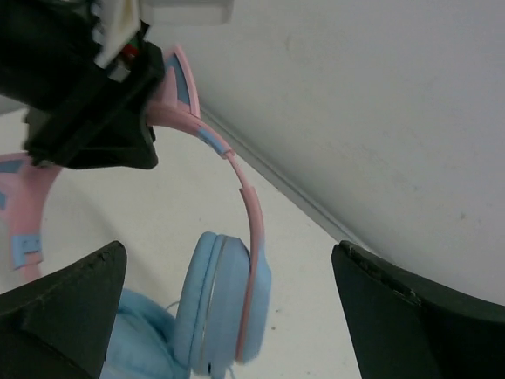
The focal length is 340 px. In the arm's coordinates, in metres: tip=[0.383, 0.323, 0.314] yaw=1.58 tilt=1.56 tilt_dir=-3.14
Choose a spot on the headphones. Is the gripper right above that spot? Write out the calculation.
Headphones: pixel (229, 307)
Where the gripper would land: (201, 311)
Offset right in the picture ≈ 0.017 m
Offset up in the picture ≈ 0.003 m
Picture right, in the arm's axes = (cos(yaw), sin(yaw)) = (cos(1.58), sin(1.58)) = (-0.009, 1.000)
Picture up, in the arm's axes = (-sin(yaw), cos(yaw)) = (-1.000, -0.009)
Move = offset right * picture right + offset up * picture up = 0.017 * (-0.009, 1.000) + 0.003 * (-1.000, -0.009) = (-0.003, 0.017) m
Target = tip + move = (0.383, 0.323) + (-0.003, 0.017) = (0.380, 0.340) m
Length of the move = sqrt((-0.003)^2 + 0.017^2) = 0.017 m
Lined up (within 0.02 m)? 0.017 < 0.02, so yes
